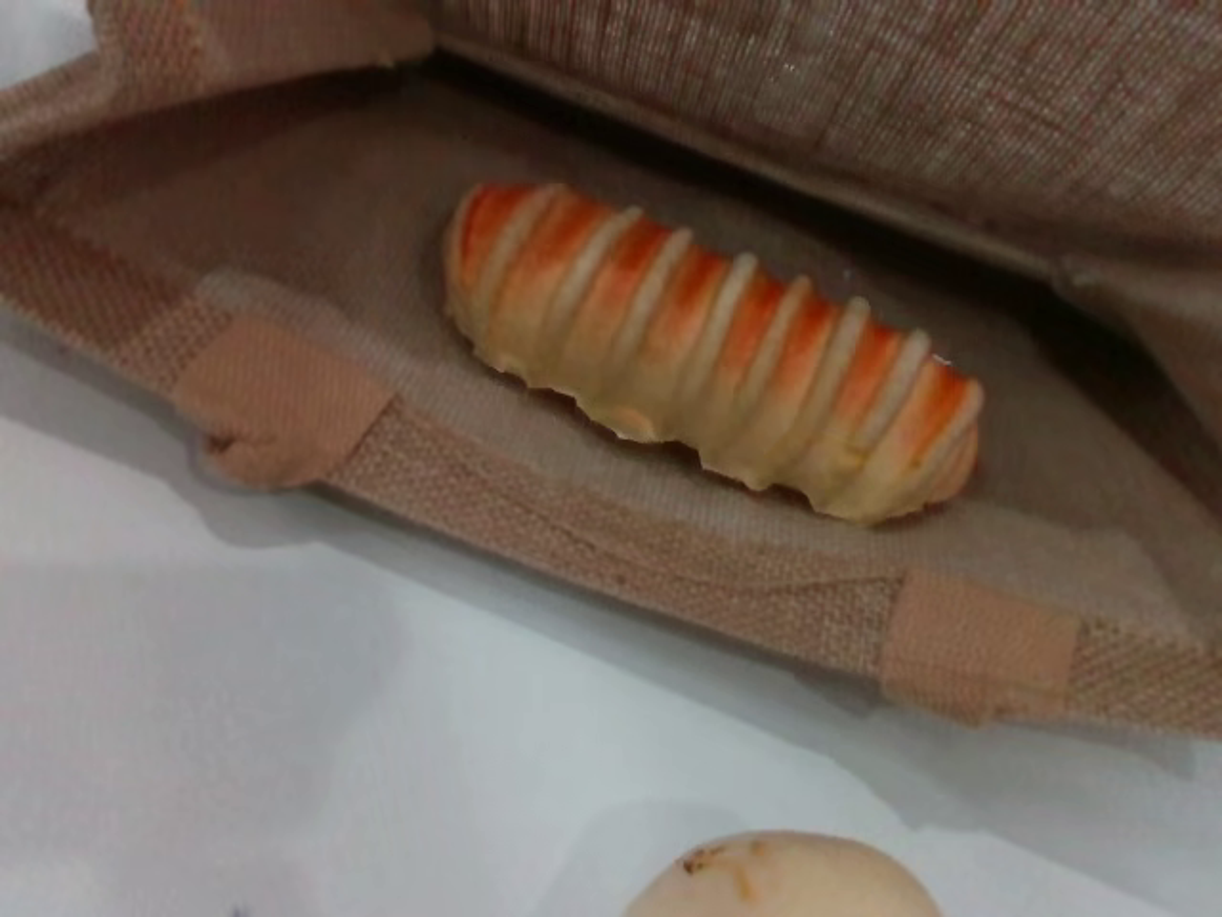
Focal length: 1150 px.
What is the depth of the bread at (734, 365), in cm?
28.0
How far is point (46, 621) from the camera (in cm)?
21.8
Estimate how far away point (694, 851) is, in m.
0.224
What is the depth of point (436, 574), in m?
0.255
